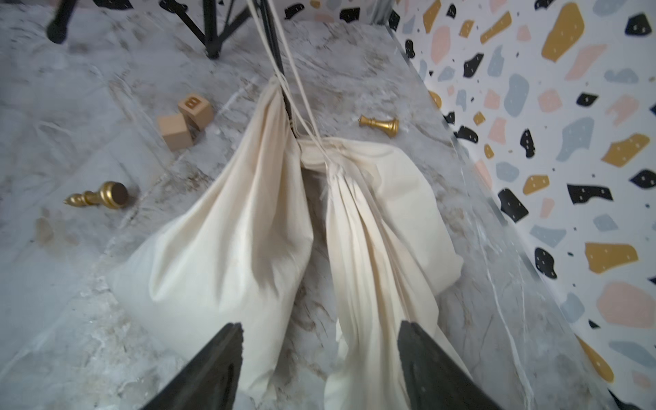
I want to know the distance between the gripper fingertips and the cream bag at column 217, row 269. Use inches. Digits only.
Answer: 4
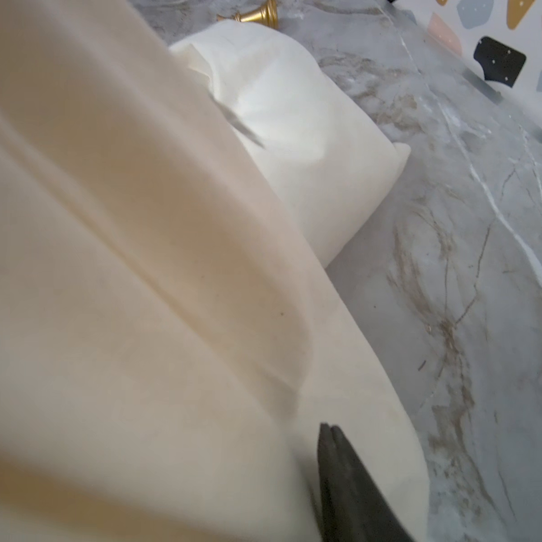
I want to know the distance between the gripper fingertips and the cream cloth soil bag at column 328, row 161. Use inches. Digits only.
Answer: 6
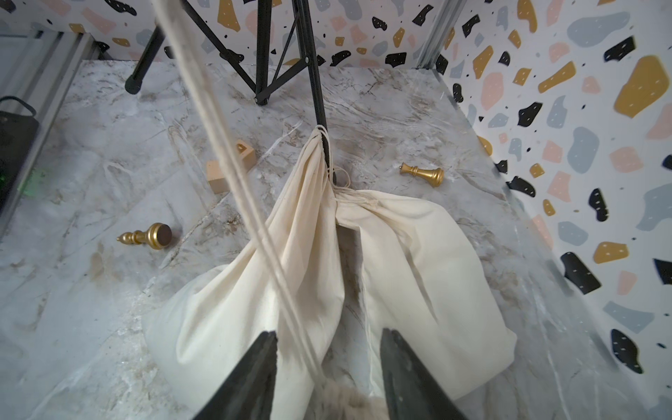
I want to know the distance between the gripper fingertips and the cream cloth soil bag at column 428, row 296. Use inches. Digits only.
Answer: 6
